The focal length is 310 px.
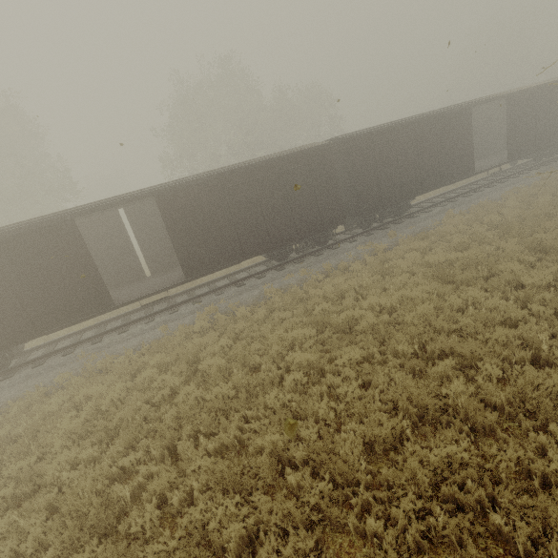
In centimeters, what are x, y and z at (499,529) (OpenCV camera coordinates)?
(267, 305, 375)

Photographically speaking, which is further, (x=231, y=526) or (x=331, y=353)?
(x=331, y=353)

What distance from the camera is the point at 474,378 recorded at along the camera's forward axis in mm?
6175

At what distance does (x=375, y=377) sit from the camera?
6556 mm

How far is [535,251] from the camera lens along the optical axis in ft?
33.8

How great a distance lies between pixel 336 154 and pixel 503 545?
581 inches

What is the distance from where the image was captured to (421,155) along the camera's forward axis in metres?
15.8

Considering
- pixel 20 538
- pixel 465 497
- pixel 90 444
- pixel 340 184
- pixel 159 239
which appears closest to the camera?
pixel 465 497

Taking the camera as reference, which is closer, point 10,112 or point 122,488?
point 122,488

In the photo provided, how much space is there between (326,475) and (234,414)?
273 centimetres

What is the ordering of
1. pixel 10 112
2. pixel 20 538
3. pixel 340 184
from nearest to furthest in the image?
pixel 20 538 → pixel 340 184 → pixel 10 112

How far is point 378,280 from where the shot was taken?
452 inches

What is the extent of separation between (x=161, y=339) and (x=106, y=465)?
502 centimetres

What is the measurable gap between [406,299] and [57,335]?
53.3 feet

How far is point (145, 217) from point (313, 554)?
13896 mm

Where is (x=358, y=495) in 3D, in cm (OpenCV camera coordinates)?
(121, 332, 467)

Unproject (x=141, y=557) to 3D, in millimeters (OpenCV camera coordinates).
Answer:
(-1924, 3893, 4146)

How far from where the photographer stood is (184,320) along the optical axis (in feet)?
39.4

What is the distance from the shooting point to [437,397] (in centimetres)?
573

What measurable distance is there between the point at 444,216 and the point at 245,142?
1904 cm

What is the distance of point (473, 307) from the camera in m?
7.83

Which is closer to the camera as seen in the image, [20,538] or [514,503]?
[514,503]
